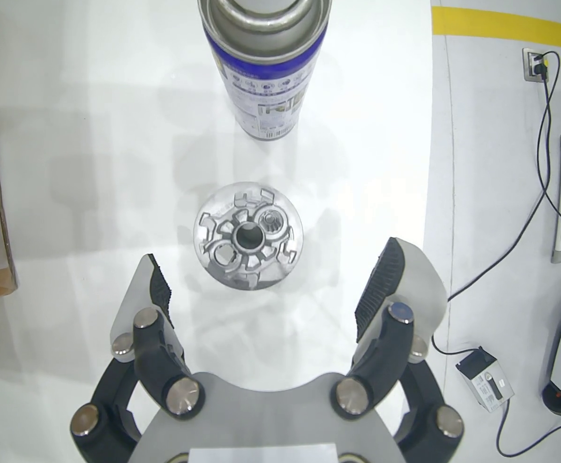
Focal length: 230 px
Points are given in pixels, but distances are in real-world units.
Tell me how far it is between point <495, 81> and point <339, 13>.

Roughly 944 mm

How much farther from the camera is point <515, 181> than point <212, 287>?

Roughly 559 mm

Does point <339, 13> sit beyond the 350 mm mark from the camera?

No

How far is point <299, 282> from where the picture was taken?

Roughly 189 mm

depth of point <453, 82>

Roughly 710 mm

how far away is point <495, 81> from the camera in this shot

Roughly 716 mm

